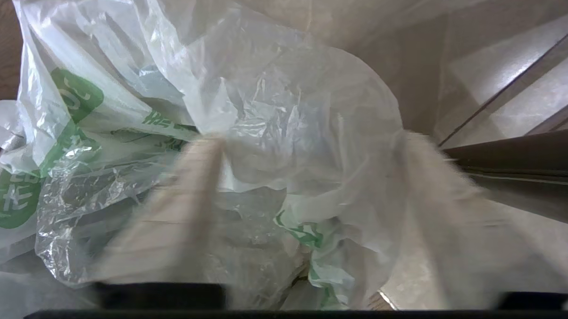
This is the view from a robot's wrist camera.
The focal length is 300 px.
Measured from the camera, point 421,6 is thirty-nine centimetres away.
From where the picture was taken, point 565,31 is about thirty-six centimetres away.
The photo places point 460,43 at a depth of thirty-eight centimetres.
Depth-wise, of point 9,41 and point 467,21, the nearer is point 467,21.
